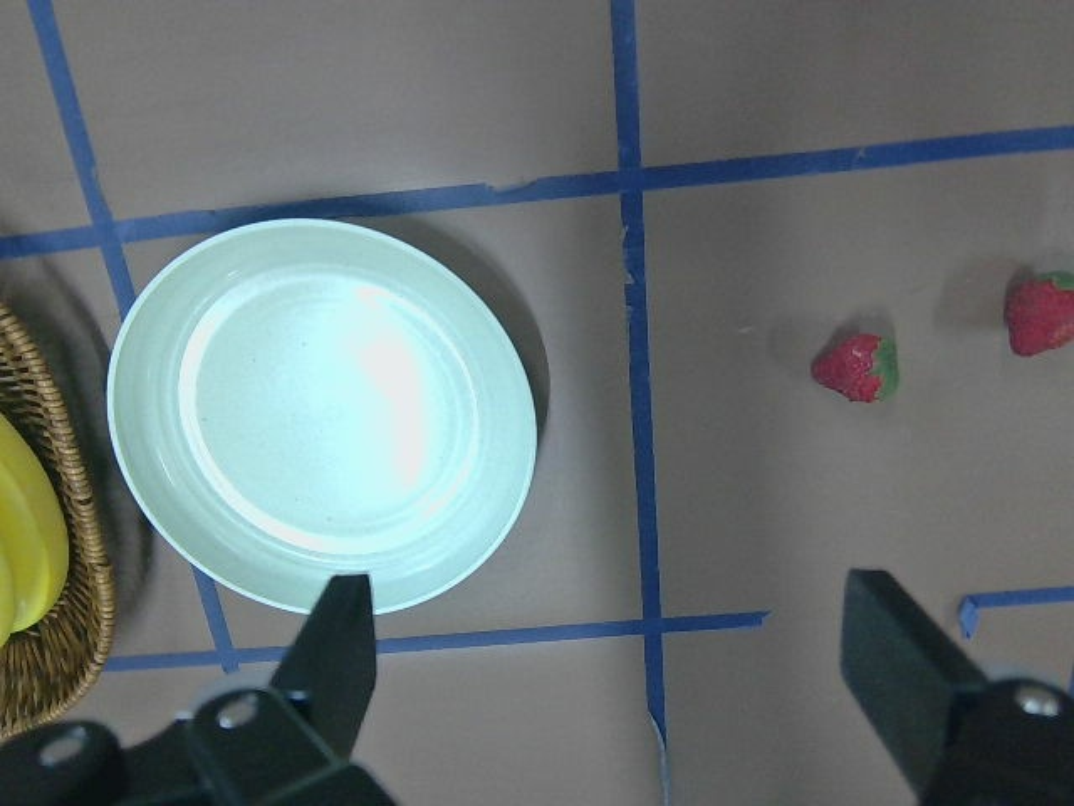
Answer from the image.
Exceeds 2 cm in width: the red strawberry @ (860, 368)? yes
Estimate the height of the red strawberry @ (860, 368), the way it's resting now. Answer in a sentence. As it sits, the red strawberry @ (860, 368) is 2.9 cm tall.
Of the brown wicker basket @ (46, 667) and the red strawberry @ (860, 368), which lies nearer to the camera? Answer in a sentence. Out of the brown wicker basket @ (46, 667) and the red strawberry @ (860, 368), closest to the camera is the red strawberry.
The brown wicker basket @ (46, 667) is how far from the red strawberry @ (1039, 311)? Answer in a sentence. The segment joining the red strawberry @ (1039, 311) and the brown wicker basket @ (46, 667) has a length of 51.7 cm.
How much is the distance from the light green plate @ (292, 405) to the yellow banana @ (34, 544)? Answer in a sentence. Measured point to point, the light green plate @ (292, 405) and the yellow banana @ (34, 544) are 13.5 cm apart.
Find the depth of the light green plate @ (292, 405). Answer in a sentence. The camera depth at the light green plate @ (292, 405) is 37.7 cm.
